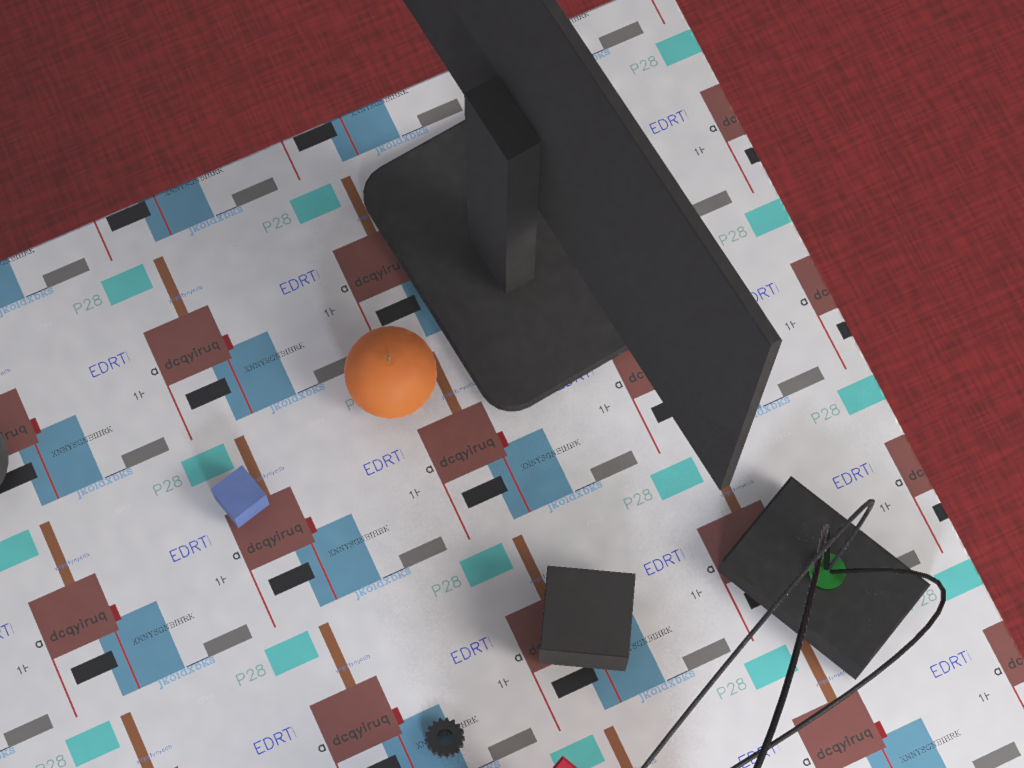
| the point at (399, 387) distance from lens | 6.0 feet |
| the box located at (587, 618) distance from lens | 5.8 feet |
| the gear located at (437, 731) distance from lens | 5.9 feet |
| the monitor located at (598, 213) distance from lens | 5.3 feet |
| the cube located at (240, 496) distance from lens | 6.0 feet |
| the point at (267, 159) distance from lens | 6.4 feet |
